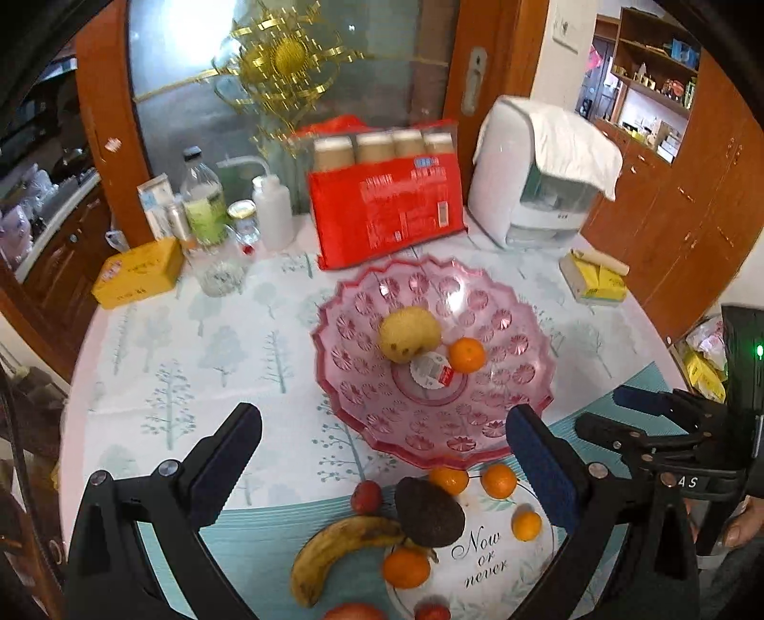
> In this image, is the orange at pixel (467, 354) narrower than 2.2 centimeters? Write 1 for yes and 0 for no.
0
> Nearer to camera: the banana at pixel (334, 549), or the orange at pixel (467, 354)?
banana
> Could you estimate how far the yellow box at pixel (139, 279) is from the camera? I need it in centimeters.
37.0
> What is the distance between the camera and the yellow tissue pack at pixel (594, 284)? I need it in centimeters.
43.6
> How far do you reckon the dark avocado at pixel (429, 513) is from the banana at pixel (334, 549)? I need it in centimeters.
9.2
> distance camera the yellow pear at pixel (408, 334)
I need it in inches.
12.5
